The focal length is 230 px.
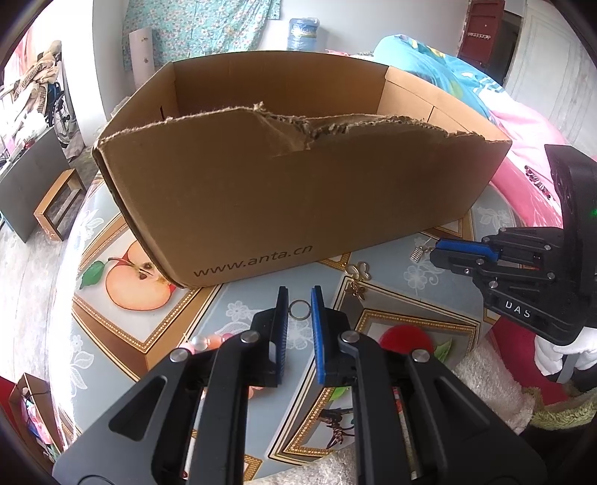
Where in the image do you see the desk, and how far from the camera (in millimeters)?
[440, 276], 170 millimeters

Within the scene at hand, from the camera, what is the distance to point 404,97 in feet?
0.825

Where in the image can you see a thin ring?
(299, 310)

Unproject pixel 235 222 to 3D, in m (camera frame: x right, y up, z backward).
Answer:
(-0.030, 0.007, -0.105)

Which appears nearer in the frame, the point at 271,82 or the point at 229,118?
the point at 229,118

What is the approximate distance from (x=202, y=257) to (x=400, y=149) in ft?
0.384

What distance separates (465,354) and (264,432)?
0.156 m

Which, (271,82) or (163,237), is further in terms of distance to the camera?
(271,82)

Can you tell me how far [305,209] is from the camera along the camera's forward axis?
0.114 metres

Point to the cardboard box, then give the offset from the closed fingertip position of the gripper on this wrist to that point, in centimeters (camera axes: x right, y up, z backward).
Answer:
[299,194], offset (0.0, 5.4, 2.7)

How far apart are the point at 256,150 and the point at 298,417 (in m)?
0.136

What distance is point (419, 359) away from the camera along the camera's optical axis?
0.205ft

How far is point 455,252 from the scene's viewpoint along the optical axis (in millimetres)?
156

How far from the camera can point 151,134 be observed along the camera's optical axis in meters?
0.056

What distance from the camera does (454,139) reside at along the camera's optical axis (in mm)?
104

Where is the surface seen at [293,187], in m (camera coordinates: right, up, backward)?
(-0.003, 0.022, -0.099)

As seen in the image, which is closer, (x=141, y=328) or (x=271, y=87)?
(x=141, y=328)

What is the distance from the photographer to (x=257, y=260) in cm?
13.8

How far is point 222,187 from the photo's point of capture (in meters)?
0.085

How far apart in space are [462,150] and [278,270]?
0.502 ft
